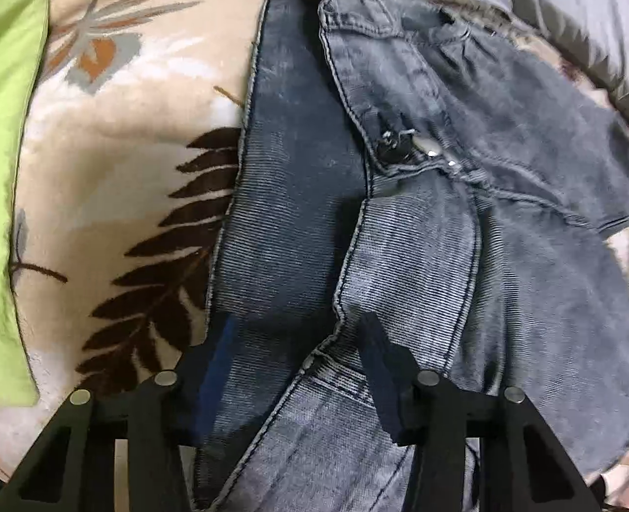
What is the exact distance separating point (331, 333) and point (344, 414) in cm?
3.5

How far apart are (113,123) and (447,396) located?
18.6cm

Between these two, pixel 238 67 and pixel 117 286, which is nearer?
pixel 117 286

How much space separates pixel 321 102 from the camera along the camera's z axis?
0.140m

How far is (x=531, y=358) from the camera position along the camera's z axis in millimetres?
126

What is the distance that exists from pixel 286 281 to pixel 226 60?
13.0 centimetres

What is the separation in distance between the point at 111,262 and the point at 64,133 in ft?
0.286

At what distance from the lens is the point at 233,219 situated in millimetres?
116

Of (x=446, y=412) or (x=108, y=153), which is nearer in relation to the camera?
(x=446, y=412)

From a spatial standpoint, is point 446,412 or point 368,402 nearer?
point 446,412

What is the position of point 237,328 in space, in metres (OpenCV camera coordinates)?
(-0.029, 0.028, 0.111)

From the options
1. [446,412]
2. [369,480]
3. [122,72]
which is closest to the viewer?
[446,412]

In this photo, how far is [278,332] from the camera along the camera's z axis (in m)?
0.115

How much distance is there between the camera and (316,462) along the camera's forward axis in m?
0.106

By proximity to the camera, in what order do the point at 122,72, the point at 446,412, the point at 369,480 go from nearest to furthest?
the point at 446,412 → the point at 369,480 → the point at 122,72

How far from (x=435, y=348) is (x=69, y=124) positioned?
220 millimetres

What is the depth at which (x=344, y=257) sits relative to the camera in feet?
0.404

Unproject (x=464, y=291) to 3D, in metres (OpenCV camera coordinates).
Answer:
(0.066, 0.016, 0.122)

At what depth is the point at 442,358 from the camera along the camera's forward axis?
0.380 ft

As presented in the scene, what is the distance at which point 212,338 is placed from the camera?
0.307ft

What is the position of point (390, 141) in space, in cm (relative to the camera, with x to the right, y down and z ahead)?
(3.5, -5.2, 12.9)

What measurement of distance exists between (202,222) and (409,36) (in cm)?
17.5

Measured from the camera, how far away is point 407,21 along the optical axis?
160 mm
